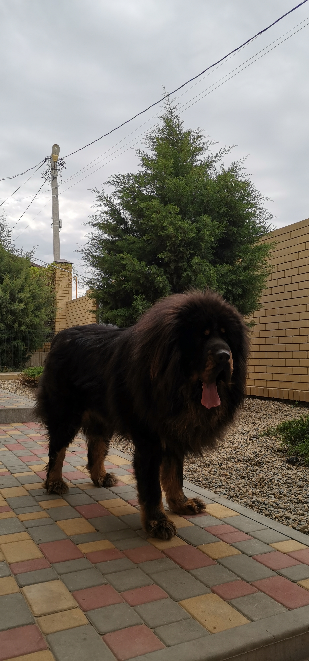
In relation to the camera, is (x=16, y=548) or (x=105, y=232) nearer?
(x=16, y=548)

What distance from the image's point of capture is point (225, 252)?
779cm

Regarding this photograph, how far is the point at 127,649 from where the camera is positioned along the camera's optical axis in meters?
1.58

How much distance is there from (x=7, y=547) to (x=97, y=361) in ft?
4.16

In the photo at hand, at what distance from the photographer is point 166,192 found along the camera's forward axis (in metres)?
7.48

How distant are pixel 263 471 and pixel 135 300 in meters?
4.29

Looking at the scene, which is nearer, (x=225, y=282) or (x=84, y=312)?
(x=225, y=282)

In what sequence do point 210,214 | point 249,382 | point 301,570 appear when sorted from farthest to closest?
point 249,382, point 210,214, point 301,570

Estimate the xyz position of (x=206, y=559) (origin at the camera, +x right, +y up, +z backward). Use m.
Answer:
(0.27, -1.21, -2.34)

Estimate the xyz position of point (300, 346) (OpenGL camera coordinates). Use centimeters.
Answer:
(256, -27, -777)

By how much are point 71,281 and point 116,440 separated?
47.9ft

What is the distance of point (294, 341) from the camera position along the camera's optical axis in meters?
7.92

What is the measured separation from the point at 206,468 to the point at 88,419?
1.42 m

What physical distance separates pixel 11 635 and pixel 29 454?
10.3 ft

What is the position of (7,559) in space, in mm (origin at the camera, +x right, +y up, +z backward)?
(-768, -1197, -2318)

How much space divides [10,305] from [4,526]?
542 inches

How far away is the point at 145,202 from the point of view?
731 centimetres

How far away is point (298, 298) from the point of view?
25.7 ft

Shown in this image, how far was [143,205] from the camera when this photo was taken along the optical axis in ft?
23.8

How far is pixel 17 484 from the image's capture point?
12.0 ft

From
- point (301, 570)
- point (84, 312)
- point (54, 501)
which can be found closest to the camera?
point (301, 570)

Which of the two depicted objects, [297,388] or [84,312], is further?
[84,312]

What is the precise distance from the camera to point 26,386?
11234mm
